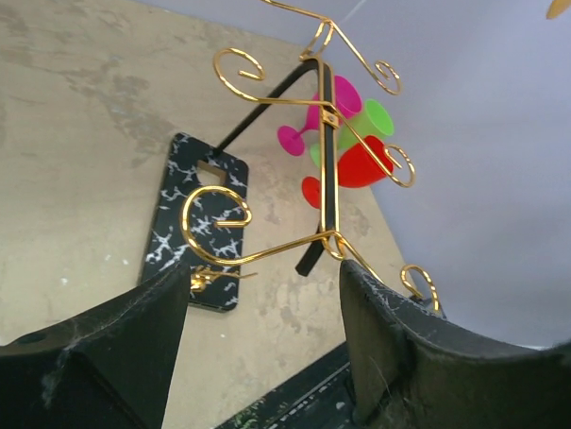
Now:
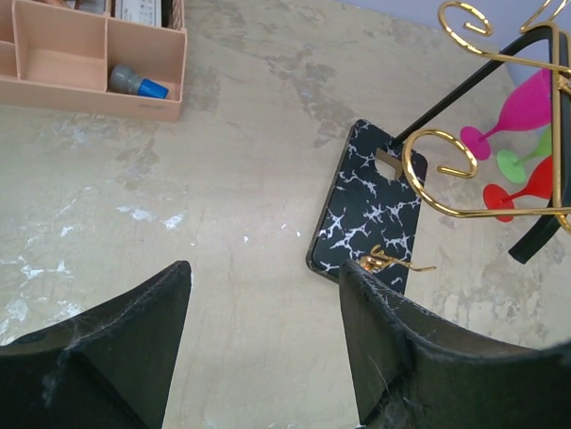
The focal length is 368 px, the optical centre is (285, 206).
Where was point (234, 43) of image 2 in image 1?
[18, 57]
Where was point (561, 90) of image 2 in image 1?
[324, 122]
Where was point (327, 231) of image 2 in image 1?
[154, 255]
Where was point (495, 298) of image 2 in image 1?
[317, 278]
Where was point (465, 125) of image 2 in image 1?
[282, 124]
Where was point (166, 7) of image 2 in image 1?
out of view
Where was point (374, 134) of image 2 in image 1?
[194, 147]
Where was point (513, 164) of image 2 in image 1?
hidden
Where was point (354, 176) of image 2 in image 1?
[177, 192]
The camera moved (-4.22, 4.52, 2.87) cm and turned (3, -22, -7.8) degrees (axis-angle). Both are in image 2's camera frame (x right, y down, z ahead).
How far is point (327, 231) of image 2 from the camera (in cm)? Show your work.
Same point in image 1: (154, 255)
Lens distortion: small
Corrected for the turn = (154, 255) rotated by (-3, 22, 7.8) degrees = (293, 263)
Shift in x = 293 - 327 = -34 px
Pixels from centre = 293 - 285 = 8 px
Depth = (focal length * move right - pixels from centre * move ahead) / shift = (368 * (-4.22) - 8 * 2.87) / (-34) = (-1552.96 - 22.96) / (-34) = -1575.92 / (-34) = 46.4 cm
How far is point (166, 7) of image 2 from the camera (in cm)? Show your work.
Same point in image 1: out of view, so can't triangulate
Depth: about 50.4 cm
